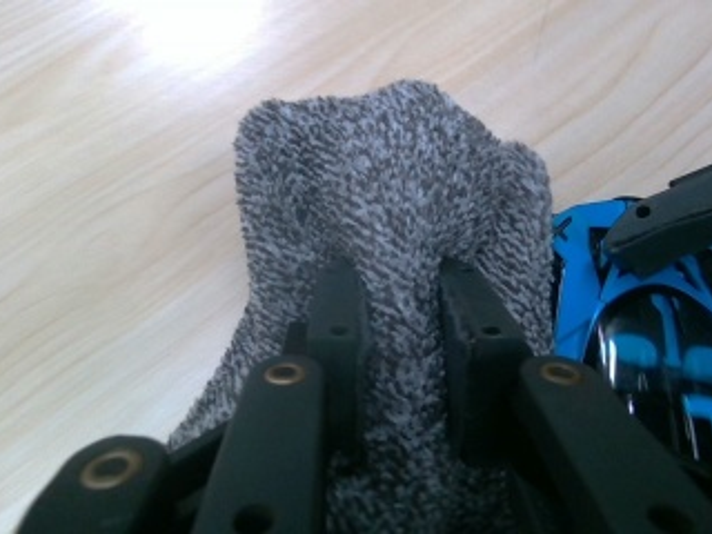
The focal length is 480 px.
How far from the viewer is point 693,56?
0.185m

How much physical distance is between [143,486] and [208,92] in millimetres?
147

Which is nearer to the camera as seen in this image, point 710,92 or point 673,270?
point 673,270

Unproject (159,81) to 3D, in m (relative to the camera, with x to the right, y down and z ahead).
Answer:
(-0.070, -0.066, 0.170)

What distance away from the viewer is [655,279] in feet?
0.409

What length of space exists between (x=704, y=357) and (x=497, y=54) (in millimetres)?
124

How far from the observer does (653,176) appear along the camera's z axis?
164 millimetres

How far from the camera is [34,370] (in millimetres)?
131

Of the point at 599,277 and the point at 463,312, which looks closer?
the point at 463,312

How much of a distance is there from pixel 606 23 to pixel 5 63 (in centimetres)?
22.5

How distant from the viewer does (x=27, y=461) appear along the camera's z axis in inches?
4.82

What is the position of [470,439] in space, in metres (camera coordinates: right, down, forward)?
(0.017, 0.026, 0.072)

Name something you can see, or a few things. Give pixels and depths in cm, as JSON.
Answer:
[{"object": "car", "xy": [679, 334], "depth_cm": 11.8}, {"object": "grey cloth", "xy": [401, 190], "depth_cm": 8.1}, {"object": "wood counter", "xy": [45, 223], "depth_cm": 14.7}]

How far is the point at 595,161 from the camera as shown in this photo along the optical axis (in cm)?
16.5

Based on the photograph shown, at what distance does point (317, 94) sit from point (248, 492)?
14.8cm

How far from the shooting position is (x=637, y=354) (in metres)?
0.115

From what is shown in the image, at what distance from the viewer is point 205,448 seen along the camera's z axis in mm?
64

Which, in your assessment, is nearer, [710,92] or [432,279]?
[432,279]
